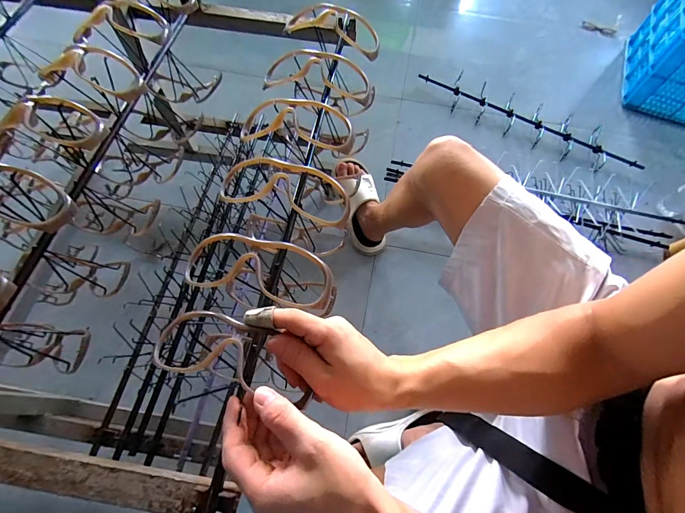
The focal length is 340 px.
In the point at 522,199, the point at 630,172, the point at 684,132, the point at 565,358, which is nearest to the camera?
the point at 565,358

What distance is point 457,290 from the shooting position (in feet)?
1.624

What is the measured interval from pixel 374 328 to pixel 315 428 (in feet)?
1.913

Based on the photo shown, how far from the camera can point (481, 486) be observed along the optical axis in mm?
365

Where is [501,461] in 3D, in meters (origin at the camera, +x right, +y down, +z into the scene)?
(0.174, 0.224, 0.369)

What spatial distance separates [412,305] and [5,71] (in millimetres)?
929

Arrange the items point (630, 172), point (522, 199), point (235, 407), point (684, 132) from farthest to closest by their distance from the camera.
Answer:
point (684, 132)
point (630, 172)
point (522, 199)
point (235, 407)

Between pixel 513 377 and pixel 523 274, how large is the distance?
0.598 ft

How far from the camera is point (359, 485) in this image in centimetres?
22.5

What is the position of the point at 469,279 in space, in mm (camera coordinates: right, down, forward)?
(179, 33, 476)

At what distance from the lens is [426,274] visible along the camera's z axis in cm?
85.7

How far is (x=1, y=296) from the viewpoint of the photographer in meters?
0.303

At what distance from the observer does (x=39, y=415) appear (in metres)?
0.542

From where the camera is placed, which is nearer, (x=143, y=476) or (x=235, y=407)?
(x=235, y=407)

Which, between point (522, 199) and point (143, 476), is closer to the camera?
point (143, 476)

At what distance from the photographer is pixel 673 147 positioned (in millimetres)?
1132

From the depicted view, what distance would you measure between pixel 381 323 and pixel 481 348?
1.649 feet

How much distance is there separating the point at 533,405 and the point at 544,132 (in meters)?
1.012

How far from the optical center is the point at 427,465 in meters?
0.414

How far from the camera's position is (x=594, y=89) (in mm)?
1179

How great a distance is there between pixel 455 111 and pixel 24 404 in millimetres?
1229

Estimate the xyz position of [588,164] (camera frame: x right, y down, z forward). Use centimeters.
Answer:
(73.9, -27.6, 101.1)

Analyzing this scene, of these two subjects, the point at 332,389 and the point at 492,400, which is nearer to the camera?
the point at 332,389
